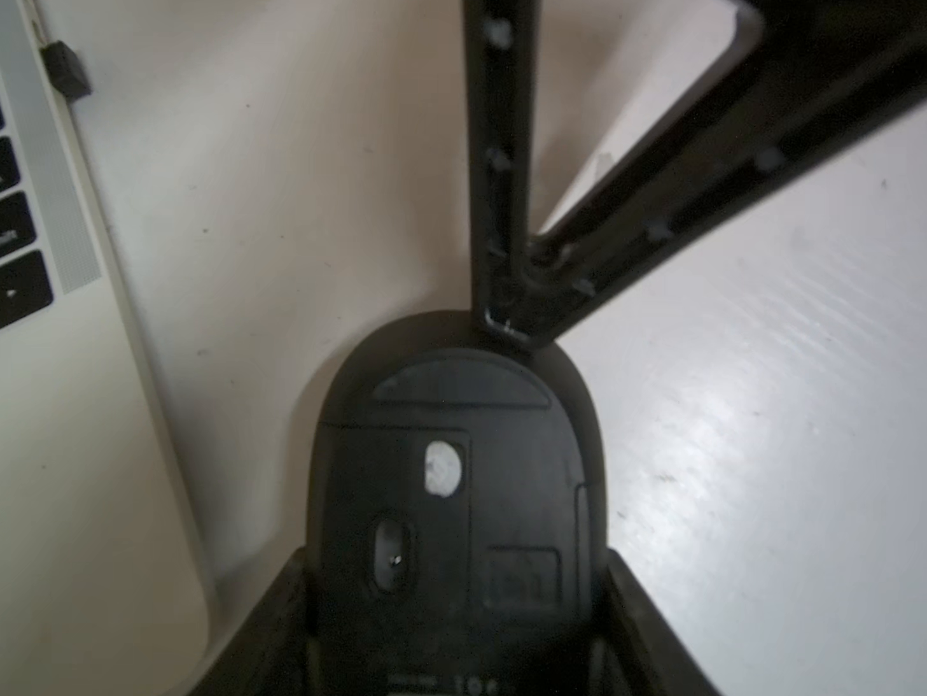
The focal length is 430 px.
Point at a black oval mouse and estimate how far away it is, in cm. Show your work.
Position in the image: (455, 481)
Edge pixels: (308, 512), (605, 511)
Size in pixels = √((605 − 308)² + (512 − 511)²) = 297 px
Physical size ≈ 6.1 cm
Depth = focal length × physical size ÷ size in pixels = 430 × 6.1 ÷ 297 = 8.8 cm
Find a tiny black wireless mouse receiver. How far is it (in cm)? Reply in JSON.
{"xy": [67, 69], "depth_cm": 13.4}
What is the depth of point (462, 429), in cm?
9.0
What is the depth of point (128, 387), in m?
0.115
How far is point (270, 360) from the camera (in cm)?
11.8
